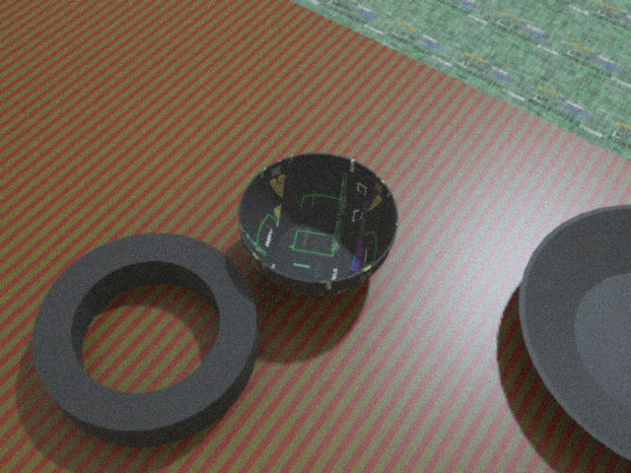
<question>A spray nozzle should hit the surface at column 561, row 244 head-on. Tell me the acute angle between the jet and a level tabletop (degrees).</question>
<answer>57</answer>
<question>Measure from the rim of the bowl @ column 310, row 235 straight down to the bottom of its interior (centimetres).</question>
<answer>3.9</answer>
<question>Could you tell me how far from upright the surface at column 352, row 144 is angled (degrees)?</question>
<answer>90</answer>
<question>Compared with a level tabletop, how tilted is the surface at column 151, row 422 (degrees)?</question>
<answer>0</answer>
